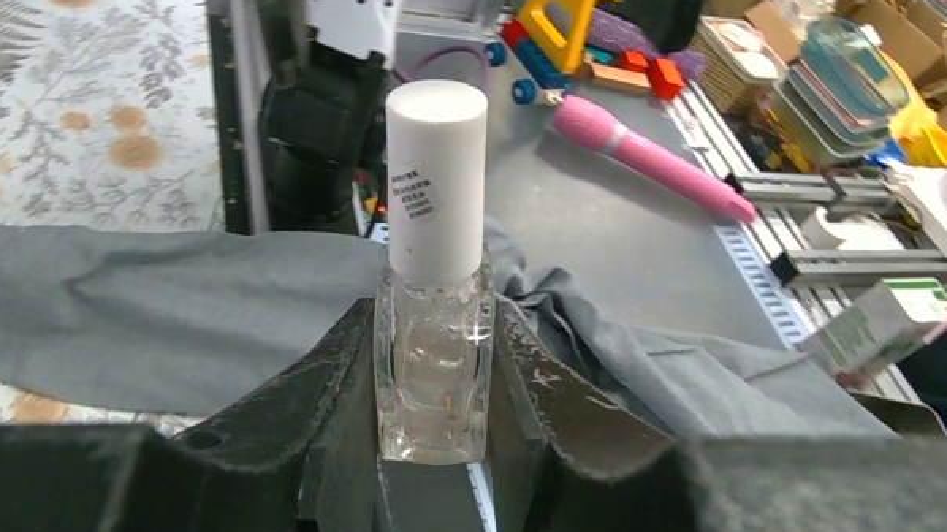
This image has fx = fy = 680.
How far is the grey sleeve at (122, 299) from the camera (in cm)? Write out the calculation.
True size: about 10.7 cm
Edges: (119, 406), (125, 232)
Size in pixels = sqrt((125 - 119)^2 + (406 - 232)^2) = 174 px
Distance = focal length * true size / size in pixels = 680 * 10.7 / 174 = 41.8 cm
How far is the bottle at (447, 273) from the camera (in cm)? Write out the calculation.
True size: about 1.8 cm
Edges: (383, 270), (488, 275)
Size in pixels = sqrt((488 - 383)^2 + (275 - 270)^2) = 105 px
Distance = focal length * true size / size in pixels = 680 * 1.8 / 105 = 11.7 cm
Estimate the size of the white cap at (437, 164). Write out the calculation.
True size: about 3.3 cm
Edges: (437, 81), (437, 284)
Size in pixels = 284 - 81 = 203 px
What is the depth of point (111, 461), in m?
0.034
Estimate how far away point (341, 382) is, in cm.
9.6
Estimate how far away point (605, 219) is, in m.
0.664
